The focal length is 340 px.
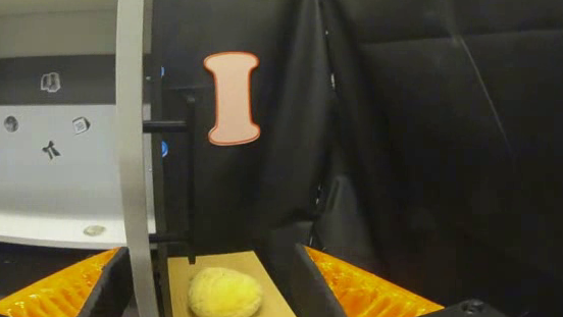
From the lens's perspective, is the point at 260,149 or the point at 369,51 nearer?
the point at 369,51

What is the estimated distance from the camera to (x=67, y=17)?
18.64 inches

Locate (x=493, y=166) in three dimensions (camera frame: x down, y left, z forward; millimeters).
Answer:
(27, -332, 436)

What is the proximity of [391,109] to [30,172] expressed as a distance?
2.535 ft

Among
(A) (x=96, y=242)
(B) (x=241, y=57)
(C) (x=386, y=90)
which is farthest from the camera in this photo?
(B) (x=241, y=57)

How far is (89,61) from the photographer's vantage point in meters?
0.526

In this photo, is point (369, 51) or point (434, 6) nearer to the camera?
point (434, 6)

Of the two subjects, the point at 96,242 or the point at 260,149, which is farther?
the point at 260,149

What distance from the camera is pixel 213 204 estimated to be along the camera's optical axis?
0.942m

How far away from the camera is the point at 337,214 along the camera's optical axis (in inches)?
37.75

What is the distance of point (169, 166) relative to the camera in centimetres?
84.5

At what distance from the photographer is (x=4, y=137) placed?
0.489m

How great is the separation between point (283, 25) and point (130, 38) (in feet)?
2.644

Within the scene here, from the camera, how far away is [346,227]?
36.77 inches

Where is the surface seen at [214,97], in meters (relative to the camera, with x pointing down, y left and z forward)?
(-0.184, 0.176, 0.847)

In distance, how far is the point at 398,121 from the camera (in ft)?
2.127

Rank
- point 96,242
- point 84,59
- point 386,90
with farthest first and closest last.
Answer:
point 386,90 > point 84,59 > point 96,242

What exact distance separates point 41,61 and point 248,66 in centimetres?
53.5

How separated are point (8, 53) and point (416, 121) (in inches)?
31.97

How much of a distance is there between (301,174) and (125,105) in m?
0.858

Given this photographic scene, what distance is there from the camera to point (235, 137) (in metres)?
0.903

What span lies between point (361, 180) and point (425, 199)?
0.249m

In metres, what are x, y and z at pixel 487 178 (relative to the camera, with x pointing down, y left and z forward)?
(0.049, -0.331, 0.451)
